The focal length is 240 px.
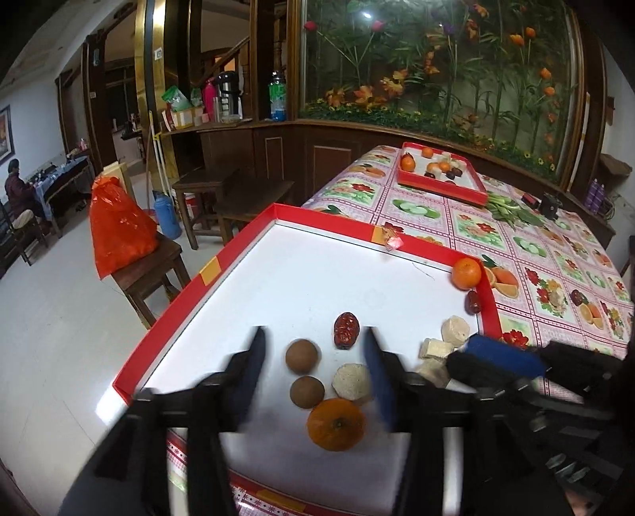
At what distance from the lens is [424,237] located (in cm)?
32.2

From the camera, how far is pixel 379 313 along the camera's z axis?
208mm

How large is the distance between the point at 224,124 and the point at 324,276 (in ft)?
4.88

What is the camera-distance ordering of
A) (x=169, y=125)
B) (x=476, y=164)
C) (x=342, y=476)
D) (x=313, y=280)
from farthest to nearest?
(x=169, y=125), (x=476, y=164), (x=313, y=280), (x=342, y=476)

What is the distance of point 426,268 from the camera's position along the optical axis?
10.16 inches

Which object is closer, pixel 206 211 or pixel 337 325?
pixel 337 325

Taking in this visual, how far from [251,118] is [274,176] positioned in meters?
0.44

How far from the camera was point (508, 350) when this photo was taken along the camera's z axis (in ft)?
0.35

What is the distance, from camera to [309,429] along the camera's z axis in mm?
115

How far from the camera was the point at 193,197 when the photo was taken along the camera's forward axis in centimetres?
148.8

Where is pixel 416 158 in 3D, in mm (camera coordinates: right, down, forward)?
(286, -310, 598)

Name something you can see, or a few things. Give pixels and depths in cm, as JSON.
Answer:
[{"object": "red-rimmed tray", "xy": [175, 306], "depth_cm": 17.2}, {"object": "tangerine", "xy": [335, 424], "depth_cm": 11.1}, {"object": "red date", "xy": [346, 330], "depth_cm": 17.4}]

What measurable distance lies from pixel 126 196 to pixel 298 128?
41.47 inches

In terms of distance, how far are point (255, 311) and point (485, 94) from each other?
5.174 feet

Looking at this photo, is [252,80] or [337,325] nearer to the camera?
[337,325]

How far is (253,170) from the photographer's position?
1382 mm

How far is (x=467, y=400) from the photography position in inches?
2.46

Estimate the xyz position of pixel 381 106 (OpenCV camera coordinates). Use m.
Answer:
(0.375, -0.909, 1.114)
